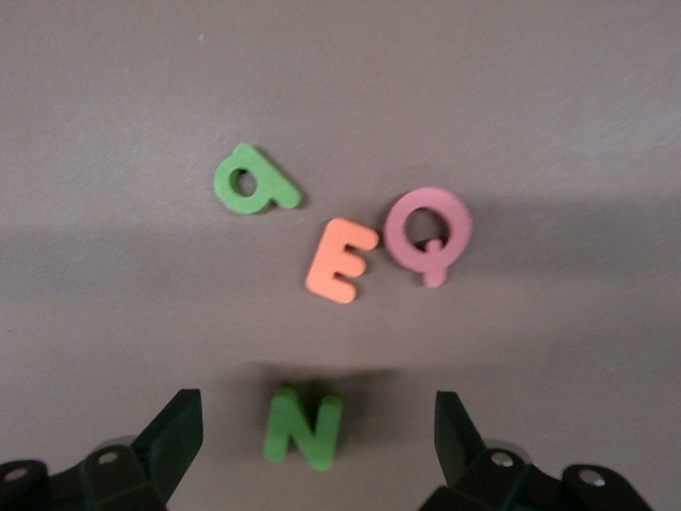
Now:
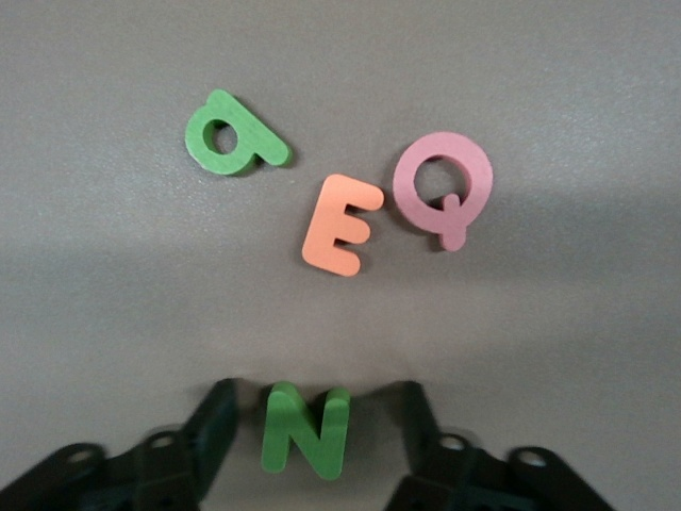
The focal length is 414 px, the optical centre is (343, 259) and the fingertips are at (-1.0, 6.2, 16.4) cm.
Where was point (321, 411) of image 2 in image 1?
[317, 413]
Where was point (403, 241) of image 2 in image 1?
[394, 274]
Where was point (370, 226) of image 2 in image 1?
[366, 261]
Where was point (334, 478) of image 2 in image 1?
[326, 468]
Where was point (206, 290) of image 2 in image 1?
[225, 306]
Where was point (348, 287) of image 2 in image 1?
[344, 311]
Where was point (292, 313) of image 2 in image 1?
[296, 329]
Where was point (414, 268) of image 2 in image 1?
[402, 297]
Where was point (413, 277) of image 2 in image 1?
[401, 304]
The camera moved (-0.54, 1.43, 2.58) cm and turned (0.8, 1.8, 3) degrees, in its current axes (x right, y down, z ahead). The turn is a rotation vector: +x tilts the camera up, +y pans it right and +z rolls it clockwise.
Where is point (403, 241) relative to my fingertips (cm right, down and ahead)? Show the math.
Match in image 1: (394, 274)
Lens distortion: small
Without the rotation = (394, 274) rotated by (-0.8, -1.8, -3) degrees = (382, 277)
Parallax in y = 277 - 241 = 36 px
Pixels from centre = 277 - 259 = 18 px
Depth = (focal length * move down - pixels from centre * move ahead) / parallax = (414 * 1.43 - 18 * 2.58) / 36 = (592.02 - 46.44) / 36 = 545.58 / 36 = 15.2 cm
Right of the camera = (x - centre x) * depth / focal length = (403 - 343) * 15.2 / 414 = 2.2 cm
Down from the camera = (y - centre y) * depth / focal length = (241 - 259) * 15.2 / 414 = -0.7 cm
Offset = (right, down, depth) - fingertips = (2.2, -0.7, 15.2) - (-1.0, 6.2, 16.4) = (3.2, -6.9, -1.2) cm
If I closed now, would that point be between the fingertips? no
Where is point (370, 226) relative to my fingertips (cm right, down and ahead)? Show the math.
Match in image 1: (366, 261)
Lens distortion: small
Without the rotation = (366, 261) rotated by (-0.8, -1.8, -3) degrees = (353, 266)
Parallax in y = 266 - 226 = 40 px
Pixels from centre = 266 - 259 = 7 px
Depth = (focal length * move down - pixels from centre * move ahead) / parallax = (414 * 1.43 - 7 * 2.58) / 40 = (592.02 - 18.06) / 40 = 573.96 / 40 = 14.3 cm
Right of the camera = (x - centre x) * depth / focal length = (370 - 343) * 14.3 / 414 = 0.9 cm
Down from the camera = (y - centre y) * depth / focal length = (226 - 259) * 14.3 / 414 = -1.1 cm
Offset = (right, down, depth) - fingertips = (0.9, -1.1, 14.3) - (-1.0, 6.2, 16.4) = (1.9, -7.3, -2.1) cm
If I closed now, would that point be between the fingertips? no
